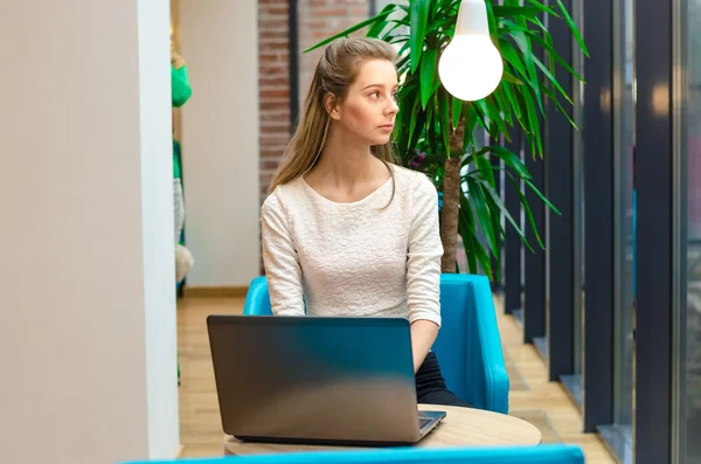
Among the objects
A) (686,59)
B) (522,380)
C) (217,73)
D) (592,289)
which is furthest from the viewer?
(217,73)

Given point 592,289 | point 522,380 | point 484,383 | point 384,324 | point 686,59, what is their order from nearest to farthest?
point 384,324 < point 484,383 < point 686,59 < point 592,289 < point 522,380

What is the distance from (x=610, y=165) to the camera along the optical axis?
14.7 feet

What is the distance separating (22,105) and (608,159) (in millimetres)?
2238

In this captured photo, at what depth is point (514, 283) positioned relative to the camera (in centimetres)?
732

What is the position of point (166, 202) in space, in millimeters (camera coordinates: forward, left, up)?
(4004, 648, 103)

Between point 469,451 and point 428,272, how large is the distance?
3.87 ft

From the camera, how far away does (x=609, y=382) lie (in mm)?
4516

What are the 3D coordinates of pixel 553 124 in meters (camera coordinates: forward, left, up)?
(5.32, -0.95, 0.50)

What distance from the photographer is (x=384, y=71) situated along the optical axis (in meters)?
2.58

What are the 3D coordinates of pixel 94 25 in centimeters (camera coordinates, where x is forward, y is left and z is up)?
(353, 80, 64)

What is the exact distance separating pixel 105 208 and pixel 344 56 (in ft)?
4.23

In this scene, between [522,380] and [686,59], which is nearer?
[686,59]

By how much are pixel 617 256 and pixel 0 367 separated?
2356mm

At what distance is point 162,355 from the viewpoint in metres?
3.95

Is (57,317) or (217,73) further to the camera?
(217,73)

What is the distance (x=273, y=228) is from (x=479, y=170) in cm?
135

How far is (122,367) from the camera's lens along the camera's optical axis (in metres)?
3.68

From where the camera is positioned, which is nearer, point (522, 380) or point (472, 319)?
point (472, 319)

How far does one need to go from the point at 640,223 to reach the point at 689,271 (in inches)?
9.6

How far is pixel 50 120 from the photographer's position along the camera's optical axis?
3568 mm

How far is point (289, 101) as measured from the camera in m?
8.80

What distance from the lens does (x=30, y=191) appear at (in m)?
3.58
